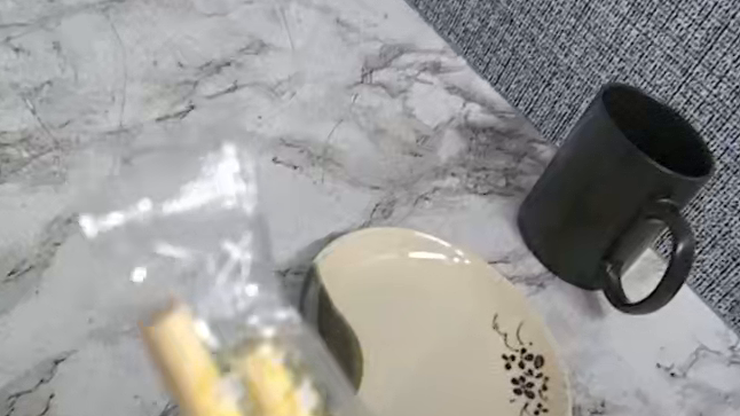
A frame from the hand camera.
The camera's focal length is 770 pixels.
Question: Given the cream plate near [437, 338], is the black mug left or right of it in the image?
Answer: Right

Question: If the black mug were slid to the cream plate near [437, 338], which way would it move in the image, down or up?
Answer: Down

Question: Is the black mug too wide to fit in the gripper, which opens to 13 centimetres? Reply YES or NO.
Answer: NO

